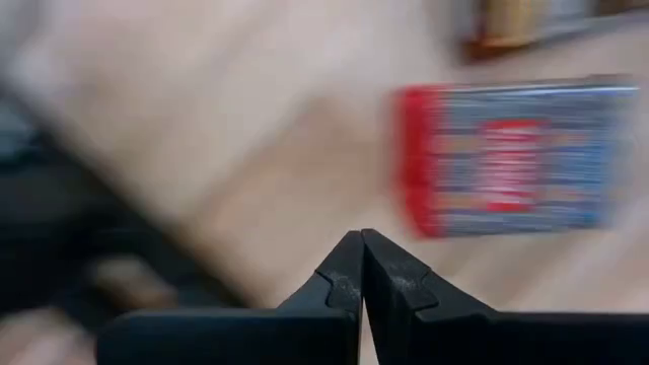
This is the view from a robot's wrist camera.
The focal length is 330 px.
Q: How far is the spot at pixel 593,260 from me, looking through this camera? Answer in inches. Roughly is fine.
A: Its depth is about 7 in.
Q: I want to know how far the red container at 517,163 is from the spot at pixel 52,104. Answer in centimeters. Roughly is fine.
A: Approximately 22 cm.
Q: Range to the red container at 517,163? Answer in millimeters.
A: Depth: 127 mm.
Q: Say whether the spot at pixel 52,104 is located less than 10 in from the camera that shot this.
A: yes
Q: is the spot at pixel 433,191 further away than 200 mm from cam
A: no
